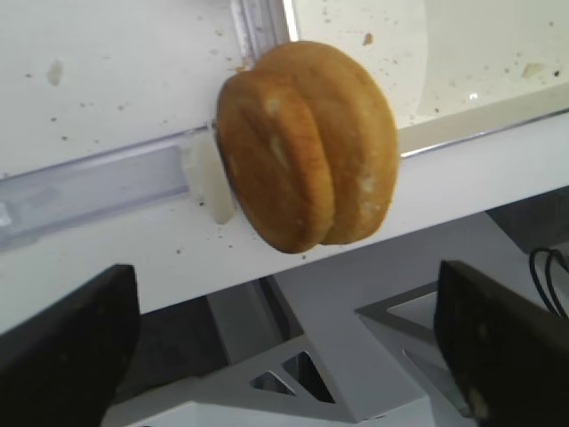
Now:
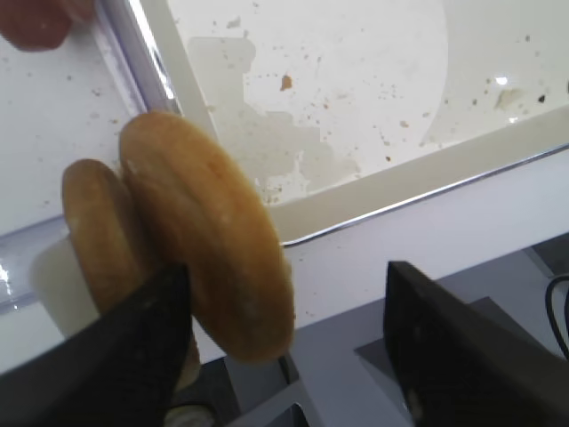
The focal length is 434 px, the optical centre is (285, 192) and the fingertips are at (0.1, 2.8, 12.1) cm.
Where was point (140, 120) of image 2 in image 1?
[287, 45]
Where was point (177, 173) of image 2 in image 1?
[328, 80]
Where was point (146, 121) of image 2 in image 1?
[293, 46]
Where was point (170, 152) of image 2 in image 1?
[326, 63]
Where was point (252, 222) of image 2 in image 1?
[384, 118]
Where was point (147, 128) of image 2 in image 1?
[296, 50]
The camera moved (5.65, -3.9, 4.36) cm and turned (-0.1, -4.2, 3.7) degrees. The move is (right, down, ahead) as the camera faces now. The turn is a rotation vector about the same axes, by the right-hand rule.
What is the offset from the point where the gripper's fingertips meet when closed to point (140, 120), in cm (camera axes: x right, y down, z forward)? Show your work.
Same point in image 1: (287, 45)
Lens distortion: small
Without the rotation = (287, 45) rotated by (0.1, 4.2, -3.7) degrees = (309, 43)
Disparity in x = 309 - 140 = 169 px
Pixels from centre = 309 - 285 = 24 px
Depth = (focal length * move right - pixels from centre * move ahead) / disparity = (434 * 5.65 - 24 * 4.36) / 169 = (2452.1 - 104.64) / 169 = 2347.46 / 169 = 13.9 cm
Right of the camera = (x - centre x) * depth / focal length = (140 - 285) * 13.9 / 434 = -4.6 cm
Down from the camera = (y - centre y) * depth / focal length = (120 - 192) * 13.9 / 434 = -2.3 cm
Offset = (right, down, depth) - fingertips = (-4.6, -2.3, 13.9) - (0.1, 2.8, 12.1) = (-4.7, -5.1, 1.8) cm
Between the fingers? no
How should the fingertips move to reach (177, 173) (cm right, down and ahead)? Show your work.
Same point in image 1: (328, 80)
Lens distortion: small
Without the rotation = (328, 80) rotated by (0.1, 4.2, -3.7) degrees = (353, 75)
Disparity in x = 353 - 177 = 176 px
Pixels from centre = 353 - 285 = 68 px
Depth = (focal length * move right - pixels from centre * move ahead) / disparity = (434 * 5.65 - 68 * 4.36) / 176 = (2452.1 - 296.48) / 176 = 2155.62 / 176 = 12.2 cm
Right of the camera = (x - centre x) * depth / focal length = (177 - 285) * 12.2 / 434 = -3.0 cm
Down from the camera = (y - centre y) * depth / focal length = (173 - 192) * 12.2 / 434 = -0.5 cm
Offset = (right, down, depth) - fingertips = (-3.0, -0.5, 12.2) - (0.1, 2.8, 12.1) = (-3.1, -3.3, 0.1) cm
Between the fingers? no
